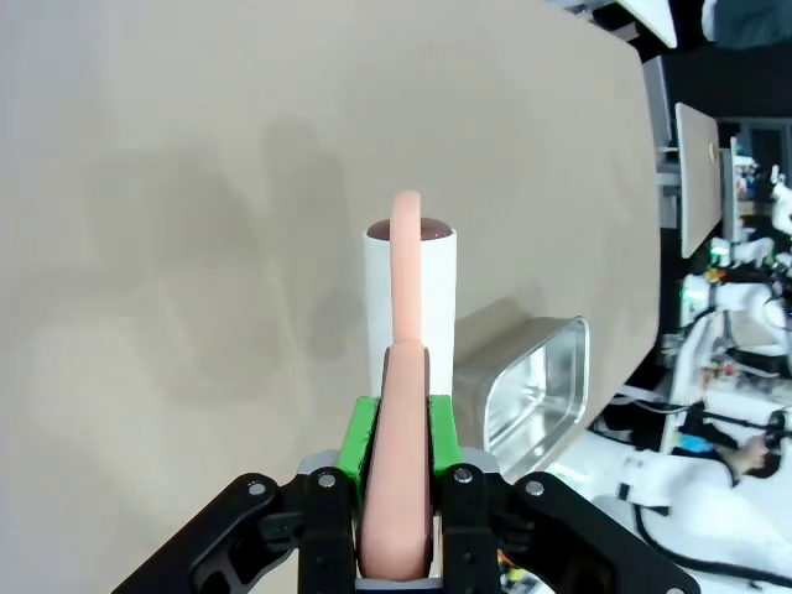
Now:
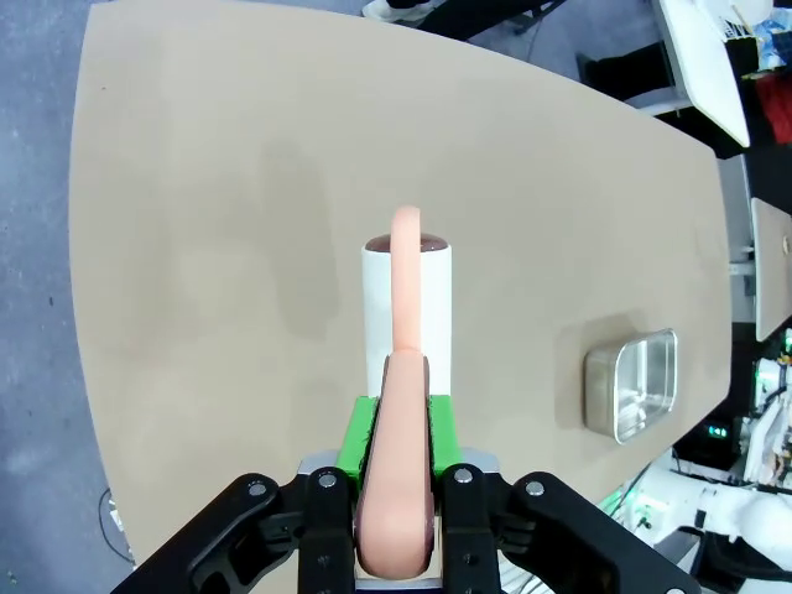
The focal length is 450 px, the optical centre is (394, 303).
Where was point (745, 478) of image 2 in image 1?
[672, 401]
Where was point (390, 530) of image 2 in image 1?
moved
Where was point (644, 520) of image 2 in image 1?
hidden
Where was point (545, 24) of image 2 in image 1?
out of view
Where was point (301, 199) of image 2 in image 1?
out of view
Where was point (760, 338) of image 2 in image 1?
[686, 254]
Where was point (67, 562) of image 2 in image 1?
out of view
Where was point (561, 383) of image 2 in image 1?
hidden
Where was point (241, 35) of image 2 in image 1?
out of view
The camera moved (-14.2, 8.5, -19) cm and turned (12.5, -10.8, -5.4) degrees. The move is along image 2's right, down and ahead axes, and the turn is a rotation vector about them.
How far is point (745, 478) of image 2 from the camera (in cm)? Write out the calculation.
In image 1: (672, 401)
Lens distortion: too large to triangulate
Depth ≈ 143.2 cm
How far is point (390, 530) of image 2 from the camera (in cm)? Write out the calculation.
In image 1: it moved, so can't triangulate
Depth ≈ 9.4 cm
